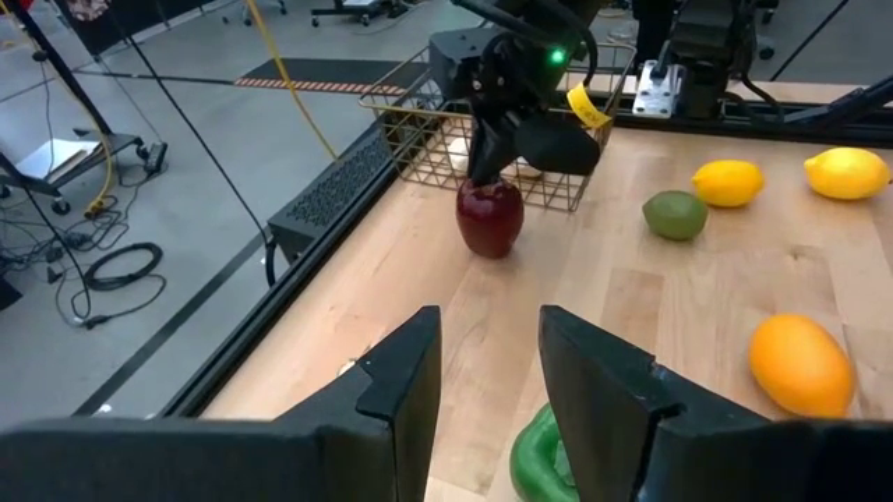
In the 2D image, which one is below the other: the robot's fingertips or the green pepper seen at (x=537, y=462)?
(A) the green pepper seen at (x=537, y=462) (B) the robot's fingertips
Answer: (A)
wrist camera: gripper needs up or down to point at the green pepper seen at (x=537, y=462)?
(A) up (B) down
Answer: (B)
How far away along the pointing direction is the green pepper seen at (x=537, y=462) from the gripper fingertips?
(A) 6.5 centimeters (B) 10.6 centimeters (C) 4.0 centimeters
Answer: (B)
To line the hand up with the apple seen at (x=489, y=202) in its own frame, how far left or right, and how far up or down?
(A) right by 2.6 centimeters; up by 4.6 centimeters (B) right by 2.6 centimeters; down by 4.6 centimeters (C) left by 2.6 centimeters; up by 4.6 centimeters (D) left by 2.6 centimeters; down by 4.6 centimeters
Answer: (B)
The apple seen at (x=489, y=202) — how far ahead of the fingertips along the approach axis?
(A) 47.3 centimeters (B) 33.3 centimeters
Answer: (B)
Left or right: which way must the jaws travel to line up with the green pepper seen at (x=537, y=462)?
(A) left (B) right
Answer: (B)
